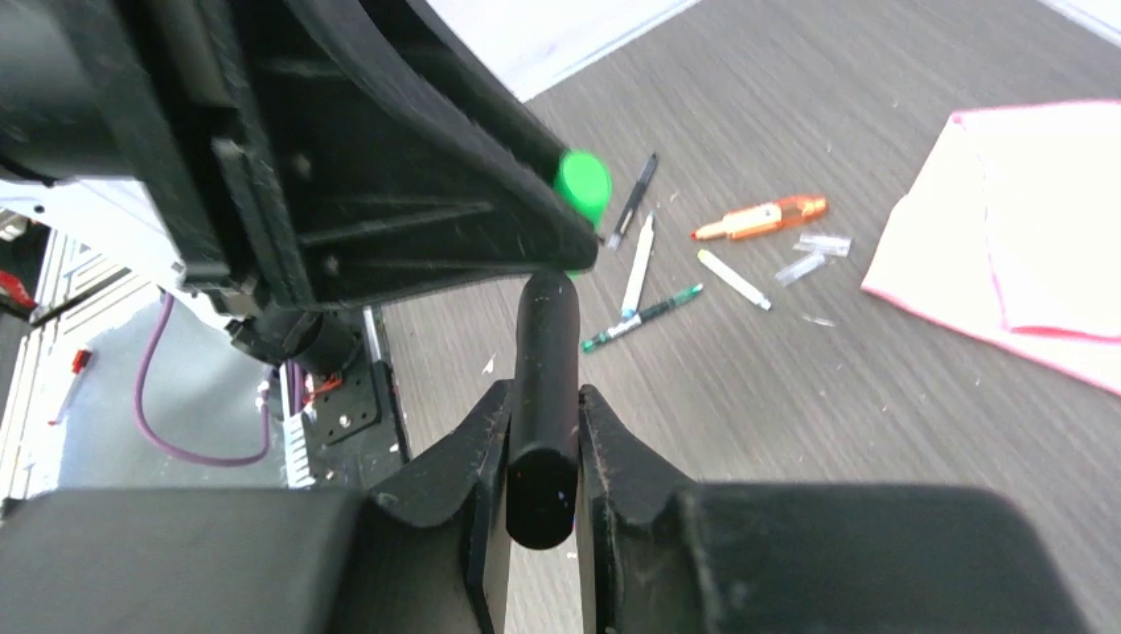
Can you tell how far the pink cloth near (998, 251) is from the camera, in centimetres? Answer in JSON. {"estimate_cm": 41.8}
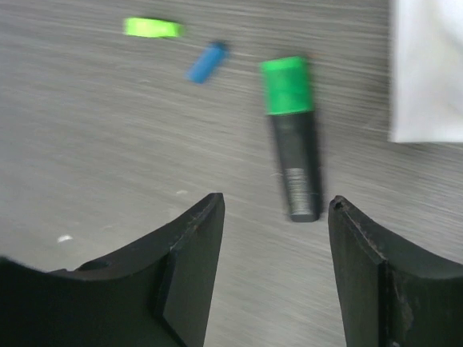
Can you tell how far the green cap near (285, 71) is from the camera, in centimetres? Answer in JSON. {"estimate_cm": 20.6}
